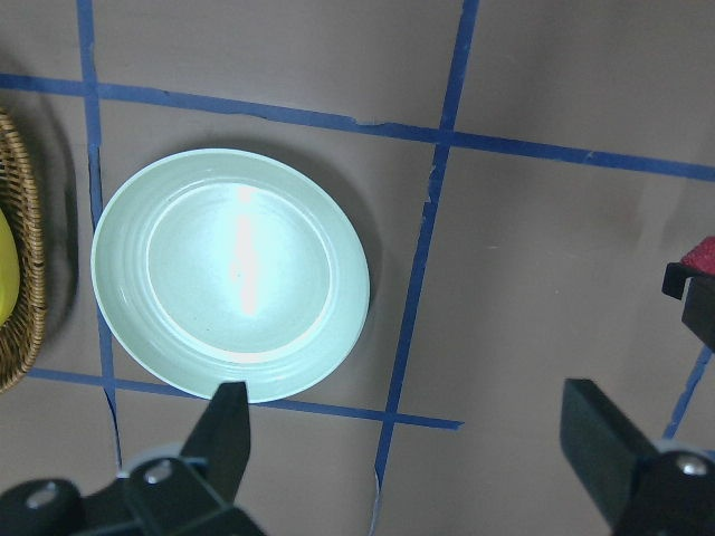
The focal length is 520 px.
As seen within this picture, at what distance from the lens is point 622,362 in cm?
41.7

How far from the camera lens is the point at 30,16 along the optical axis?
328mm

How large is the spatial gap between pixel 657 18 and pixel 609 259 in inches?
6.35

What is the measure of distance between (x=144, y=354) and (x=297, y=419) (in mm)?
136

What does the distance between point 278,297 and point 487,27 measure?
0.234 m

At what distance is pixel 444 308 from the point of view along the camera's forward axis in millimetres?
402

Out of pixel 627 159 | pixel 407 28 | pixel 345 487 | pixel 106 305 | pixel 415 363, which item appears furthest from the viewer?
pixel 345 487

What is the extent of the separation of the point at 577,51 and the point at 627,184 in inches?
3.86

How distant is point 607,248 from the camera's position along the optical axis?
38.0 centimetres

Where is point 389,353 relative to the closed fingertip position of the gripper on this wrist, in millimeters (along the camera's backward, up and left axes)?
(-259, -31, -7)

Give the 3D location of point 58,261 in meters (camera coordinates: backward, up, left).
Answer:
(-0.393, 0.004, 0.232)

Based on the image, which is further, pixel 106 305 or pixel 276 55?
pixel 106 305

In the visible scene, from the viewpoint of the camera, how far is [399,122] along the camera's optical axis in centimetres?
34.9

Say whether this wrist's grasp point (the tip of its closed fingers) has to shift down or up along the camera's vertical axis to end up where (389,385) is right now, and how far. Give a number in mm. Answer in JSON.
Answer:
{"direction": "down", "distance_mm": 60}

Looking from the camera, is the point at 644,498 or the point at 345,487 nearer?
the point at 644,498

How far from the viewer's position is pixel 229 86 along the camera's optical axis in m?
0.342

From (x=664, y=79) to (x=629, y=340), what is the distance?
194 mm

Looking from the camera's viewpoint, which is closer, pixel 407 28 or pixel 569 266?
pixel 407 28

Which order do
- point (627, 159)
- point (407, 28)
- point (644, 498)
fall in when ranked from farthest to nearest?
point (627, 159), point (407, 28), point (644, 498)

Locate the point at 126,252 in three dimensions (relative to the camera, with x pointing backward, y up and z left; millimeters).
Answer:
(-374, 10, 172)

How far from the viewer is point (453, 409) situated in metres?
0.438

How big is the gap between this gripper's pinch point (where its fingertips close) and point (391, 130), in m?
0.232

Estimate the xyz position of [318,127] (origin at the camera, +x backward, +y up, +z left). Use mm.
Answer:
(-351, 94, 32)

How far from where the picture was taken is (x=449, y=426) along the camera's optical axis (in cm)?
44.5

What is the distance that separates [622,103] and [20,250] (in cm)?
42.6

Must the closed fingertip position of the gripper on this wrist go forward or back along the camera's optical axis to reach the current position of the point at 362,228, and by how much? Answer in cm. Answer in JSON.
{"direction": "forward", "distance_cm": 21.9}

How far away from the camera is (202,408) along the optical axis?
0.443m
